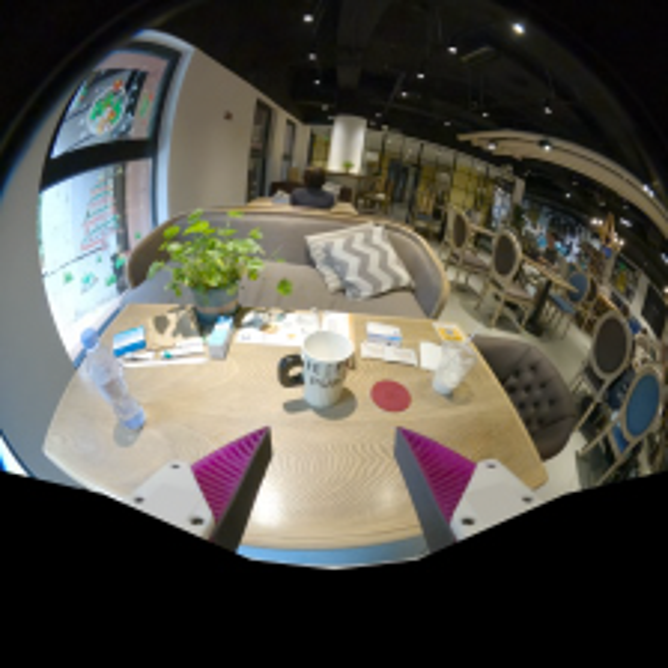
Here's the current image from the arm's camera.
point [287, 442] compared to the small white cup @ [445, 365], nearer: point [287, 442]
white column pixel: [347, 141]
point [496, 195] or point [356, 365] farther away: point [496, 195]
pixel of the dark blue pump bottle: not in view
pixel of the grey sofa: [284, 263]
